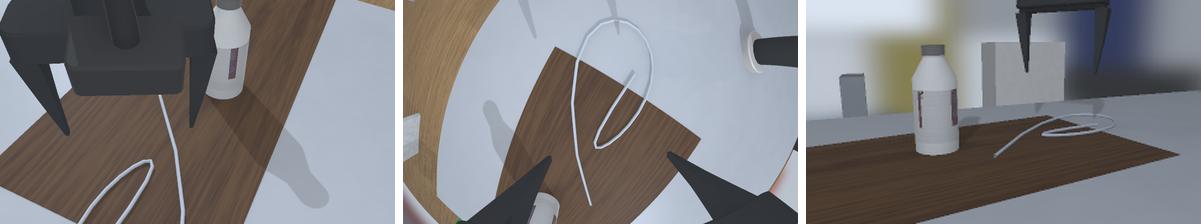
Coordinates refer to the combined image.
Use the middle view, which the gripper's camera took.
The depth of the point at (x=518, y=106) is 21 centimetres.
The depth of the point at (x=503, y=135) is 22 centimetres.
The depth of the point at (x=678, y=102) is 22 centimetres.
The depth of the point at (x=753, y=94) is 23 centimetres.
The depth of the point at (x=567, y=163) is 23 centimetres.
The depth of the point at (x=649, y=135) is 23 centimetres.
